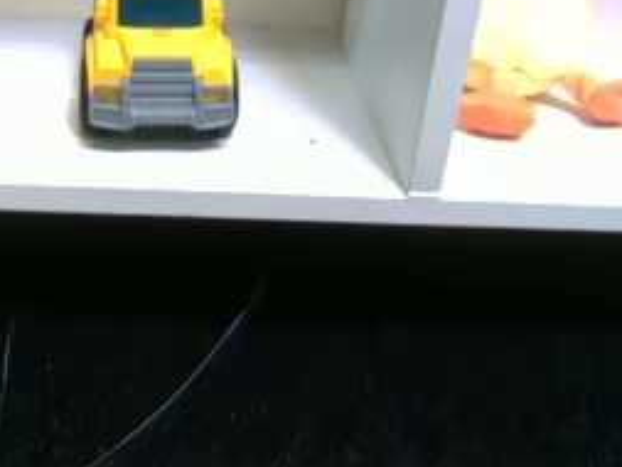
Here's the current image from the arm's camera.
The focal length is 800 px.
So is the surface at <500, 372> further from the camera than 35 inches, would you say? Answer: no
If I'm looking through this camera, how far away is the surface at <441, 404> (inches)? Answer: 13.6 inches
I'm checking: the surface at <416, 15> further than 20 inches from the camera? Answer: no
